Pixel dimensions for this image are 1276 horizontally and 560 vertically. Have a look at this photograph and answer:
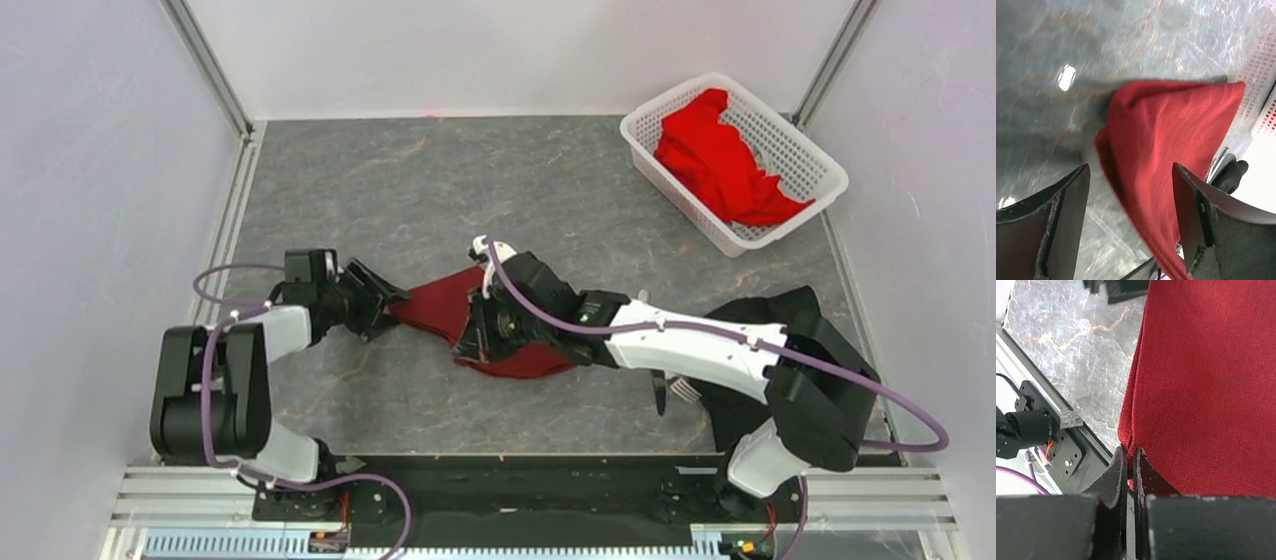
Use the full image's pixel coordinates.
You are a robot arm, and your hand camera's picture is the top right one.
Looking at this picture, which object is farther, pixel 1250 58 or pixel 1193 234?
pixel 1250 58

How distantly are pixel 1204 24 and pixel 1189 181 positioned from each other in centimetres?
13.5

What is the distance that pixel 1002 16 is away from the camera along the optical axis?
7.9cm

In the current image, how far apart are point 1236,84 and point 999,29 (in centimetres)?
26.4

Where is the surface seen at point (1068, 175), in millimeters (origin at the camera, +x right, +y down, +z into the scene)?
(-36, 19, 120)

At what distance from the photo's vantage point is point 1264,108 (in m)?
0.583

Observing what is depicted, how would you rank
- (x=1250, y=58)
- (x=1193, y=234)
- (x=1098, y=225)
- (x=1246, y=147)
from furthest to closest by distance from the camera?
(x=1246, y=147)
(x=1250, y=58)
(x=1098, y=225)
(x=1193, y=234)

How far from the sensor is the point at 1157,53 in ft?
0.507

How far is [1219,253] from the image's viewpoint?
68mm

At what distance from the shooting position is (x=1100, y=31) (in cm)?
11.2

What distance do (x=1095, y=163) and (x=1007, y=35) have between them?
10.0cm

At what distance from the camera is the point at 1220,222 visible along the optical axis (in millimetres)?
67

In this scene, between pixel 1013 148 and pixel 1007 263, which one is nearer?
pixel 1007 263

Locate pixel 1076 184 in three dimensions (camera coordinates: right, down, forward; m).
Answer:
(-0.029, 0.022, 0.111)

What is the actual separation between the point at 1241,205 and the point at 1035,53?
0.101m

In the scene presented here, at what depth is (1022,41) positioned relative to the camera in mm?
88

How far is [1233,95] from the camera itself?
27.2 cm
